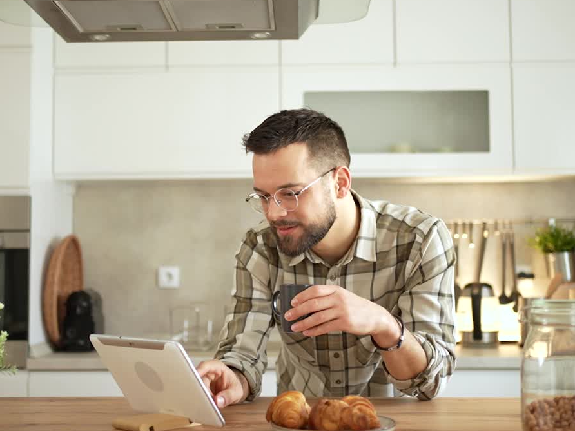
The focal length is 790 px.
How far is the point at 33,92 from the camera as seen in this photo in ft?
9.66

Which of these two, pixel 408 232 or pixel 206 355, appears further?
pixel 206 355

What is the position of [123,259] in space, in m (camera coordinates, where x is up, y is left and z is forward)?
(-0.19, 0.72, 3.46)

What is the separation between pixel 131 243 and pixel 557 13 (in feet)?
6.56

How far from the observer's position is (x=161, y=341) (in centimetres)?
124

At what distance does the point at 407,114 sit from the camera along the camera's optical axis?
3101 mm

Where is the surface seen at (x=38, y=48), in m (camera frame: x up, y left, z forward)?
(0.64, 0.95, 2.99)

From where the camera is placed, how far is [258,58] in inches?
121

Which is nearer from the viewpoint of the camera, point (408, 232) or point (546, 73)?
point (408, 232)

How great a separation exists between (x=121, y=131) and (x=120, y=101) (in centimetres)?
12

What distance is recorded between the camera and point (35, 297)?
296 cm

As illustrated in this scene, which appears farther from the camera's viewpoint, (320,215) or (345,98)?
(345,98)

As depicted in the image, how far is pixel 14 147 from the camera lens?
2916 millimetres

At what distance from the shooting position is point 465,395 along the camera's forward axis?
2804 mm

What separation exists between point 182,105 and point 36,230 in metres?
0.74

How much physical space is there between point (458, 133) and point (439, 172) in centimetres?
17

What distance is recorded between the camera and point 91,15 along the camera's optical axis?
1570 mm

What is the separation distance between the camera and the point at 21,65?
2938 mm

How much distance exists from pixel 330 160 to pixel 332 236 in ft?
0.63

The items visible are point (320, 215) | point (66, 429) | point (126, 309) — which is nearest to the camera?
point (66, 429)

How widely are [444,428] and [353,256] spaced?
24.4 inches

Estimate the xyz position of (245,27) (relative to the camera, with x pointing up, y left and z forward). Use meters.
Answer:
(0.40, 0.09, 1.67)

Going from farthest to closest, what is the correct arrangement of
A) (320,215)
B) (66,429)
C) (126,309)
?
(126,309) > (320,215) > (66,429)
